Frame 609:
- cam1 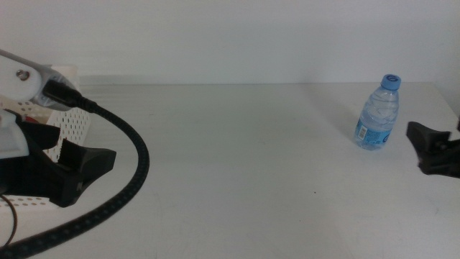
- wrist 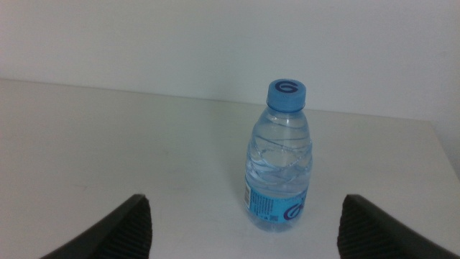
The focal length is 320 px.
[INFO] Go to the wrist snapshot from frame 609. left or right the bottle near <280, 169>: right
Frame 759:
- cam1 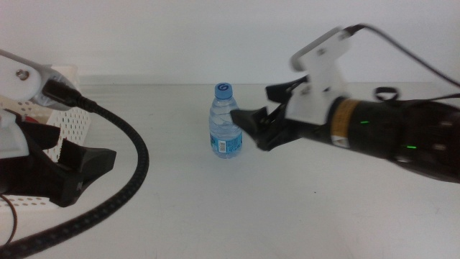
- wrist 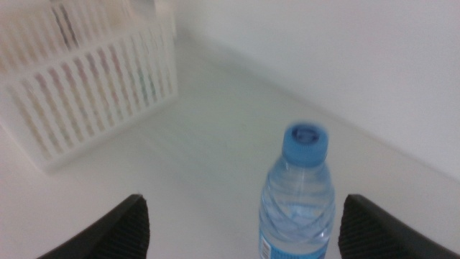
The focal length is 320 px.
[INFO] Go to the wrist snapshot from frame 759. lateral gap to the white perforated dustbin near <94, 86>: left: 182 millimeters
